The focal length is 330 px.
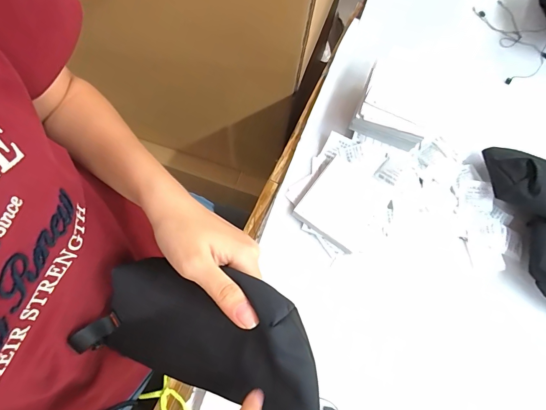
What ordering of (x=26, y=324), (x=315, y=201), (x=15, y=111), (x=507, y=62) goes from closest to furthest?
(x=15, y=111) → (x=26, y=324) → (x=315, y=201) → (x=507, y=62)

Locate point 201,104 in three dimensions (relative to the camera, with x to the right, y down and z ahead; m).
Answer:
(-0.132, -0.183, 0.618)

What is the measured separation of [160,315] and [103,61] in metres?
0.508

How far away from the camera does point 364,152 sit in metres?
0.465

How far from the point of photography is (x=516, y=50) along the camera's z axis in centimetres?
59.8

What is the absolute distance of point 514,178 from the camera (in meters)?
0.430

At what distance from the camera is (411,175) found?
448 mm

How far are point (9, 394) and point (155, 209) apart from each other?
0.175 metres

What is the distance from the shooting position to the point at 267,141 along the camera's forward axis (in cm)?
69.7

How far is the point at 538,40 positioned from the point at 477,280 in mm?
454

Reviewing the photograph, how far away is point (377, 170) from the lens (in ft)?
1.518

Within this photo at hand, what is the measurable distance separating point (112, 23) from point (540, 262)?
68.8 centimetres

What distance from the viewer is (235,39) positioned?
50.3 cm

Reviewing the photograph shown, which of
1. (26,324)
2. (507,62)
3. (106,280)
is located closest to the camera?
(26,324)

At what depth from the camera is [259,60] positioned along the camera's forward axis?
0.519 meters

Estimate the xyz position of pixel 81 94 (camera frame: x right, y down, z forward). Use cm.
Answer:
(-19.5, -11.2, 33.9)

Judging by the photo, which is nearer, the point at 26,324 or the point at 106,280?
the point at 26,324

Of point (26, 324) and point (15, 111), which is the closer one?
point (15, 111)

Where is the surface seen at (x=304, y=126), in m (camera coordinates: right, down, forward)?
(0.046, -0.113, 0.493)

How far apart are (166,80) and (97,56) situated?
120 millimetres

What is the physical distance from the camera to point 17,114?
8.79 inches

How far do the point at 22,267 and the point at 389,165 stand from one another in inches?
16.36

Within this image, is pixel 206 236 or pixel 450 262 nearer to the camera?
pixel 206 236
